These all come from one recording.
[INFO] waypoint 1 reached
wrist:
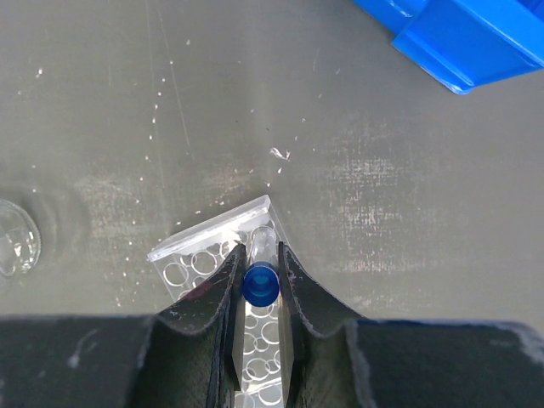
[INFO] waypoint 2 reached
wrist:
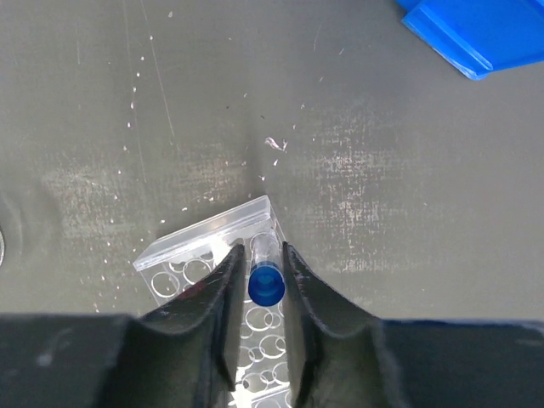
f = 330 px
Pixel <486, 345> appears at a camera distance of 1.3 in.
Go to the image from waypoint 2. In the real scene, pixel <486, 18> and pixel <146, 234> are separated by 7.9 in, point to point.
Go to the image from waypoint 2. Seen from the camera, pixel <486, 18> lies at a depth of 5.3 in.
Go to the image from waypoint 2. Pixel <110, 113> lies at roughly 7.4 in from the camera.
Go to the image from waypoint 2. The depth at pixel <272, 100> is 7.3 in.
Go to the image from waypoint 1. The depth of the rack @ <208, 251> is 8.8 in.
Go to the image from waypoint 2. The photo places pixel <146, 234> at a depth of 8.0 in.
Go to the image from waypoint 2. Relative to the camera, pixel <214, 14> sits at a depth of 6.9 in.
